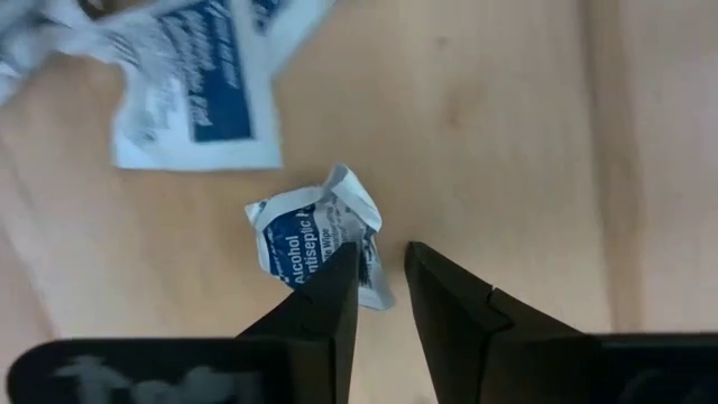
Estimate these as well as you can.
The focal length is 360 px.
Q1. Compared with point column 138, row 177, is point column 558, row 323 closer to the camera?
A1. yes

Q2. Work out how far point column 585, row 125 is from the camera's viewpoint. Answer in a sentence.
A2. I'd estimate 97 millimeters.

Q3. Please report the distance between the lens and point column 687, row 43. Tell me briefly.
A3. 91 millimeters.

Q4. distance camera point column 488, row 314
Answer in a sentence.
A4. Point column 488, row 314 sits about 68 millimeters away.

